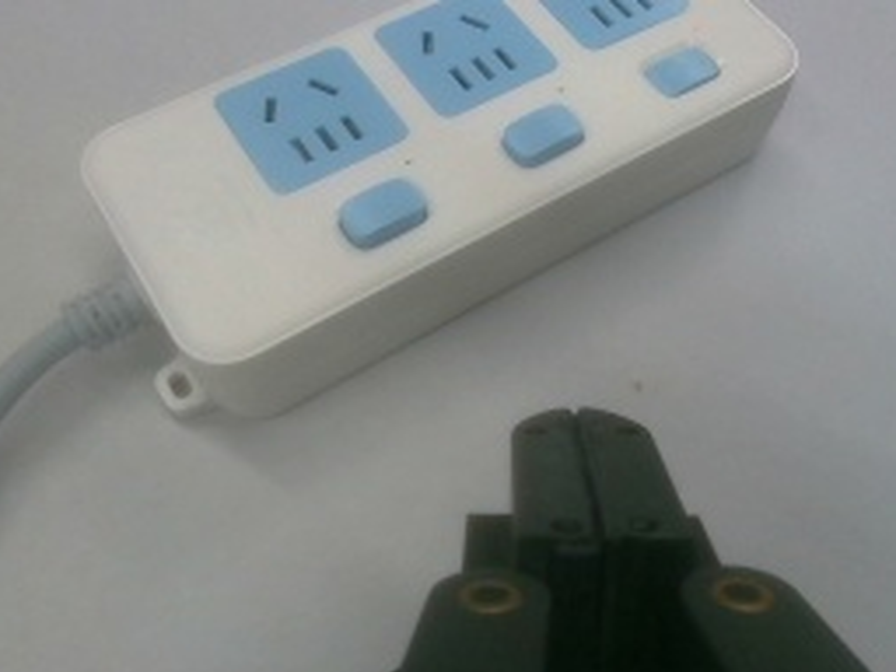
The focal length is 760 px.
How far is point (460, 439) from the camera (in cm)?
17.6
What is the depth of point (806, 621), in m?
0.069
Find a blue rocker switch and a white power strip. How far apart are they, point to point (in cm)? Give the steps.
Blue rocker switch: at (386, 211), depth ≈ 16.0 cm
White power strip: at (442, 183), depth ≈ 16.8 cm
Gap across the image ≈ 1.4 cm
Depth gap = 16.8 − 16.0 = 0.8 cm
Distance = √(gap across the image² + depth gap²) = √(1.4² + 0.8²) = 1.6 cm
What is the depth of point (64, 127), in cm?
20.6
